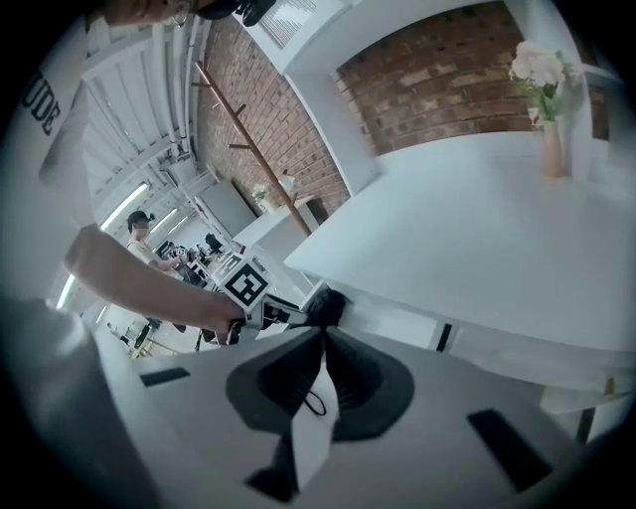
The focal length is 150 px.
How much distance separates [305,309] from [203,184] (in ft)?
11.123

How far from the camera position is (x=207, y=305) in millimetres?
220

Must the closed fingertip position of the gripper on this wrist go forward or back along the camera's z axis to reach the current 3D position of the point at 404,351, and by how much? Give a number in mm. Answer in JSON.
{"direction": "back", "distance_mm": 42}

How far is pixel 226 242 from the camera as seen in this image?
2586 mm

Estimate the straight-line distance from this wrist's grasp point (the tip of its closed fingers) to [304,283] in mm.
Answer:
1105

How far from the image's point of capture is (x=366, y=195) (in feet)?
1.623

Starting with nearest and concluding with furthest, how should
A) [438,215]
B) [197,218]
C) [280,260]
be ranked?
1. [438,215]
2. [280,260]
3. [197,218]

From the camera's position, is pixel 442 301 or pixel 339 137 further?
pixel 339 137

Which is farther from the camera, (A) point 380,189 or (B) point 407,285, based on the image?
(A) point 380,189

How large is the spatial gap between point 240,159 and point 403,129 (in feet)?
5.586

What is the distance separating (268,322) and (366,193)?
0.498 metres

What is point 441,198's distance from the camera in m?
0.273

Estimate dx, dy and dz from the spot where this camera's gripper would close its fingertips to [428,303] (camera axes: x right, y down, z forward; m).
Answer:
(0.126, 0.003, 0.039)

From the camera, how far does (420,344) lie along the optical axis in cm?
25.2

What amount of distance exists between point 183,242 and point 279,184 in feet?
21.674

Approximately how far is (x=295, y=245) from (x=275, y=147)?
0.795m

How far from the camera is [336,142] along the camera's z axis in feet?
1.504

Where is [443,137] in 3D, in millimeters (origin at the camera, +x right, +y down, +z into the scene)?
(466, -454, 400)

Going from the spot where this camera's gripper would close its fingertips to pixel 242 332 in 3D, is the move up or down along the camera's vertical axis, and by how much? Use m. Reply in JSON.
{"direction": "down", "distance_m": 0.085}

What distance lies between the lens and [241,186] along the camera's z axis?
1933 millimetres

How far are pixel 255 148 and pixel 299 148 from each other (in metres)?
0.453

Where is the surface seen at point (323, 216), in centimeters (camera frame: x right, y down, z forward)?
(0.0, -33.4, 128.4)

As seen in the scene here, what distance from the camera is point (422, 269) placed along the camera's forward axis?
0.597 ft

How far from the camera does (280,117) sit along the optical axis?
0.769 meters

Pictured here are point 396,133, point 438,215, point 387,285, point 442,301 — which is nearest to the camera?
point 442,301

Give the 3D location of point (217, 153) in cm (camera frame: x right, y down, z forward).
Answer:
(-155.6, -147.8, 168.5)

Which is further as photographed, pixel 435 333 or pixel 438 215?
pixel 438 215
